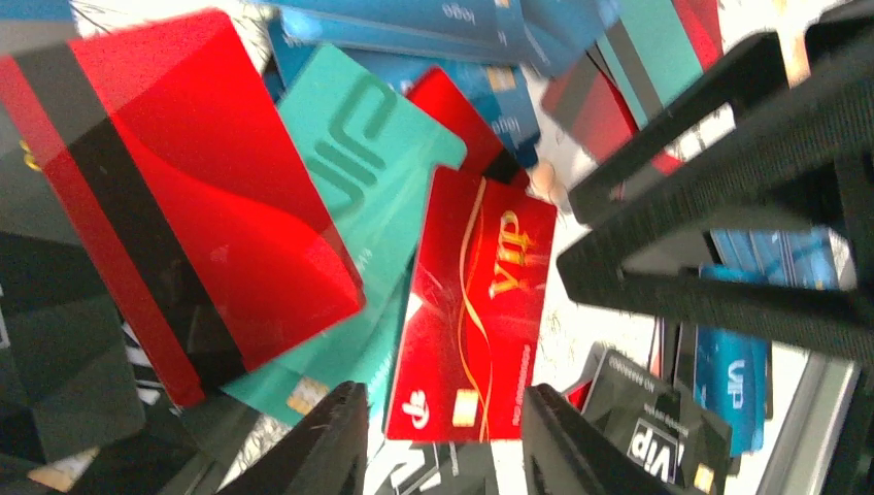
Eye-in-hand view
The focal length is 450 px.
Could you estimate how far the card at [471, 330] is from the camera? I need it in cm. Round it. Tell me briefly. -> The card at [471, 330] sits about 15 cm away.
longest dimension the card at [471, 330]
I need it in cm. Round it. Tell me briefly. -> Probably 9 cm.
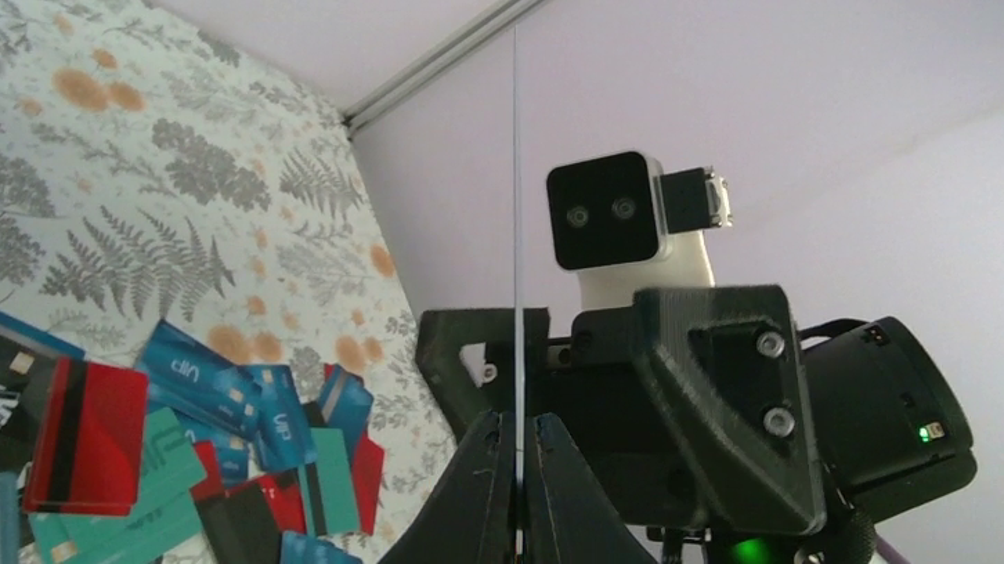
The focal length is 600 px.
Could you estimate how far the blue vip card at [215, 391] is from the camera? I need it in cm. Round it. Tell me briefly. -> The blue vip card at [215, 391] sits about 44 cm away.
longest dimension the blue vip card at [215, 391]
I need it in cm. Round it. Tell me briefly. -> Probably 10 cm.
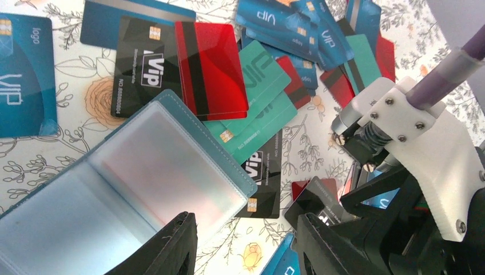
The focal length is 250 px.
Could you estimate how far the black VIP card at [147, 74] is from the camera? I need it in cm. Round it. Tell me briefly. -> The black VIP card at [147, 74] sits about 19 cm away.
